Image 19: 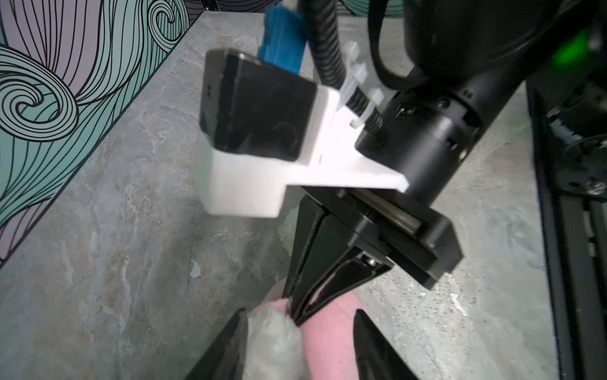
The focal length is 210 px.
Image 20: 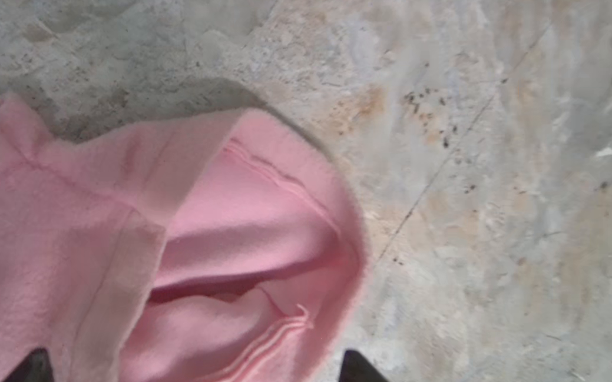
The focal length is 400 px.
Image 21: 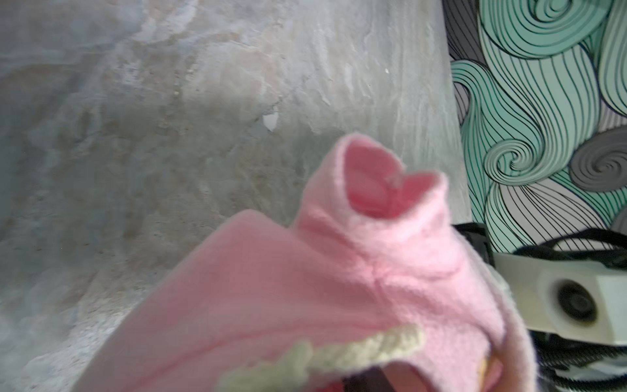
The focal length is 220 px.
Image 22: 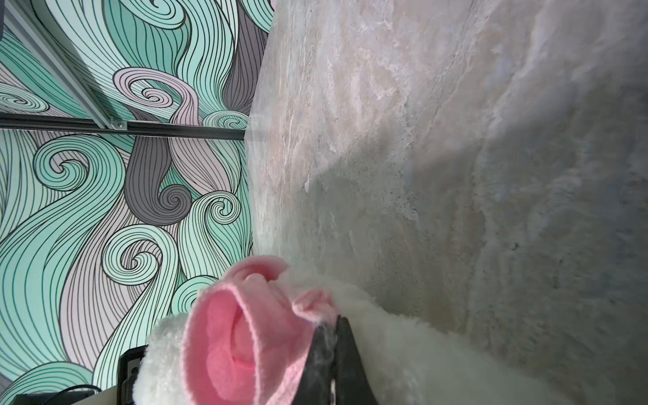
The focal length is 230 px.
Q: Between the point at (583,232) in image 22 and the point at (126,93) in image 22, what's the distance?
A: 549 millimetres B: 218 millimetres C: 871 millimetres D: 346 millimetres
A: C
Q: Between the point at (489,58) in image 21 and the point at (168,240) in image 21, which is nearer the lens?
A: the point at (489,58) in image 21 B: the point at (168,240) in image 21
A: B
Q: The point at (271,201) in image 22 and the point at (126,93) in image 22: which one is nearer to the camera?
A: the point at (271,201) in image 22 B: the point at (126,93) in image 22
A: A
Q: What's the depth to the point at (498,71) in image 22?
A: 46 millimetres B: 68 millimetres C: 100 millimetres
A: C
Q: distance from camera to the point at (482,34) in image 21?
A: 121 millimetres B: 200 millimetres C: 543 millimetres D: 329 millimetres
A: C
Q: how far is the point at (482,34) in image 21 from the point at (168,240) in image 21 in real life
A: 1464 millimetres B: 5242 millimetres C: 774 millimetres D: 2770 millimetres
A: C
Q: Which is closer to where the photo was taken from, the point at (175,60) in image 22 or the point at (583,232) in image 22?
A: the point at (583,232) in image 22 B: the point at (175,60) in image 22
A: A
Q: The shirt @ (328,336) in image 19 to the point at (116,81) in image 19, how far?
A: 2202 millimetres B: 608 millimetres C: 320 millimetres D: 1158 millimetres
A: B
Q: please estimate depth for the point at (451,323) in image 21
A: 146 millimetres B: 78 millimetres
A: B
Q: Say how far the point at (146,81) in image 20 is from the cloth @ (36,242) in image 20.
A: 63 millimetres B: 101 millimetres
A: A
